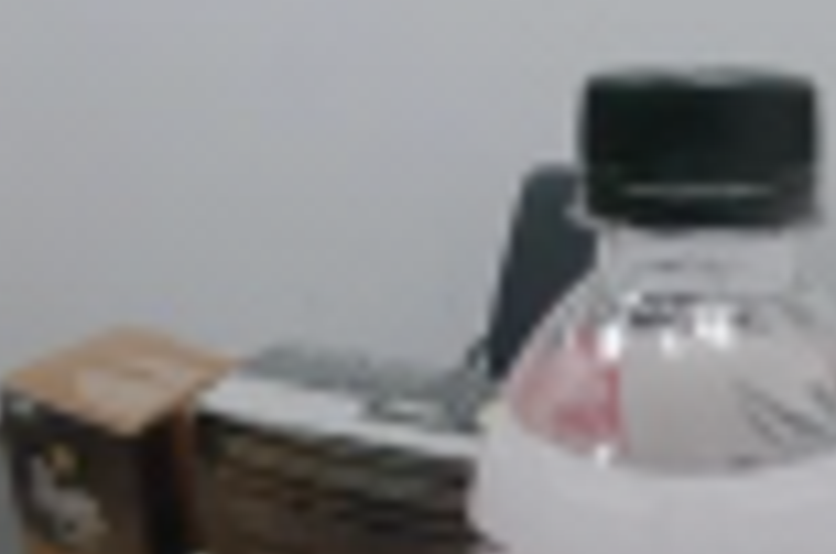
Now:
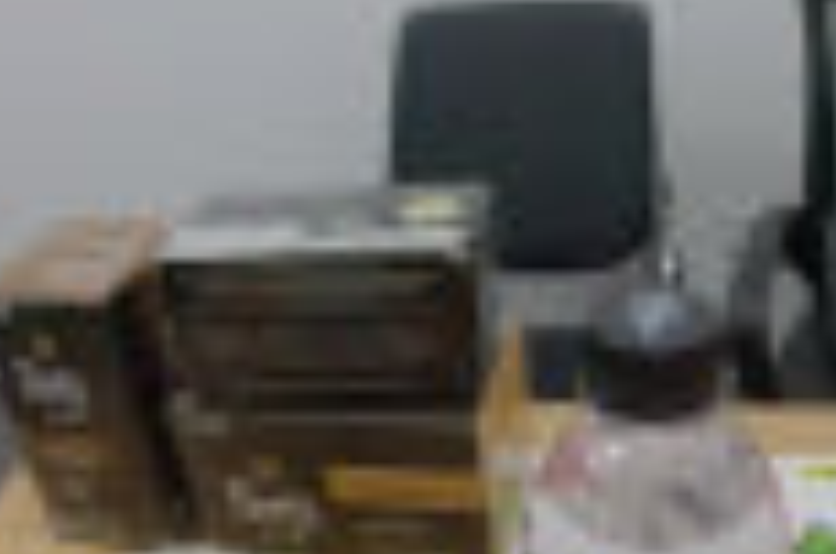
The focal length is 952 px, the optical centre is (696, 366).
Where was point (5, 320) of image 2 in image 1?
[27, 419]
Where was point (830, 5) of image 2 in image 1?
out of view
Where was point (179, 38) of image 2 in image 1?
[301, 149]
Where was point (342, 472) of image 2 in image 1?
out of view
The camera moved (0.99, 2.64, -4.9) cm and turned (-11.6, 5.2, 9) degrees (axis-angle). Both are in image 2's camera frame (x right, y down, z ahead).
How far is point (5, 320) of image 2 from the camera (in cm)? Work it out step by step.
Same point in image 1: (27, 419)
Lens distortion: too large to triangulate
Depth by eye ≈ 35.2 cm
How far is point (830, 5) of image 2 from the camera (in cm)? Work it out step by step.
Same point in image 1: out of view, so can't triangulate
Depth by eye ≈ 116.1 cm
